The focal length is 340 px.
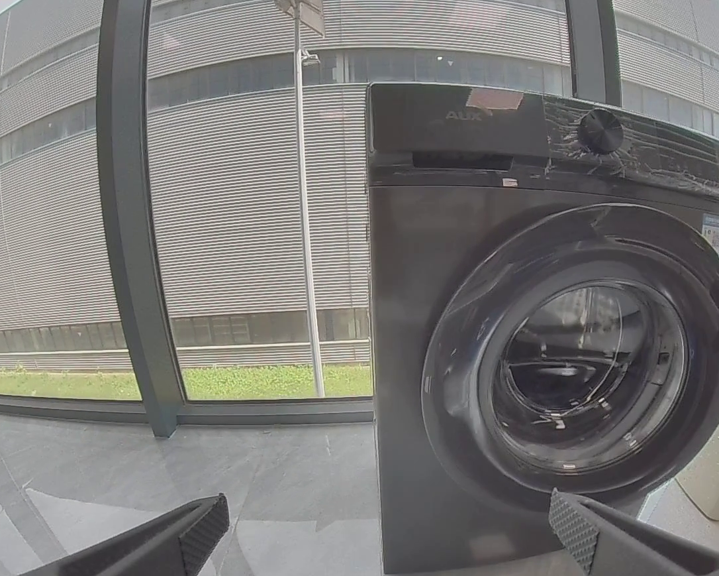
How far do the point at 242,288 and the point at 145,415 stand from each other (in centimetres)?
62.5

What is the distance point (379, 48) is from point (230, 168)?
0.576 meters

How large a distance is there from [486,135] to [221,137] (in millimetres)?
906

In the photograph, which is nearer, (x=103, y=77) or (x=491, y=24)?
(x=103, y=77)

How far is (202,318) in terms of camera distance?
3.687ft

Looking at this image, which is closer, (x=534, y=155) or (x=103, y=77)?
(x=534, y=155)

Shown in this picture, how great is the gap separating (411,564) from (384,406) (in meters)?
0.375

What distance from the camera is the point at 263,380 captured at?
3.834 ft

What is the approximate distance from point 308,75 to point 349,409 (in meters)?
1.068

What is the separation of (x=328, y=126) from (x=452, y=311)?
81.3cm

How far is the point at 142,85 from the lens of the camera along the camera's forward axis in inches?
37.13

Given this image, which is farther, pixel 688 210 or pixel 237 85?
pixel 237 85

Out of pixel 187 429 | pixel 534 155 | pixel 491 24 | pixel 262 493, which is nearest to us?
pixel 534 155

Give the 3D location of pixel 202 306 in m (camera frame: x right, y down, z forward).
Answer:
(-0.532, 0.055, 1.114)

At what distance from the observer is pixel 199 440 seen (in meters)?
1.032

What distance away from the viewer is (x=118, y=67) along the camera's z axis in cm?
82.0

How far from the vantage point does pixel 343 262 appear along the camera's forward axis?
108.1cm

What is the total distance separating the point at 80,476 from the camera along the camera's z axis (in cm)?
81.1

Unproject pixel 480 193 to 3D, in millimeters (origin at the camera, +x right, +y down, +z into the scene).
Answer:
(141, -113, 386)

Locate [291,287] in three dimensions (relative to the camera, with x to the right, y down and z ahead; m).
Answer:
(-0.217, -0.004, 1.100)

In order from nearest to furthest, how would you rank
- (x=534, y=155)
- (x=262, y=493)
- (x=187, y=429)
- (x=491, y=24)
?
(x=534, y=155) < (x=262, y=493) < (x=491, y=24) < (x=187, y=429)

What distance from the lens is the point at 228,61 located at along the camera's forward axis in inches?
37.43

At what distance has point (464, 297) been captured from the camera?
40.0 cm
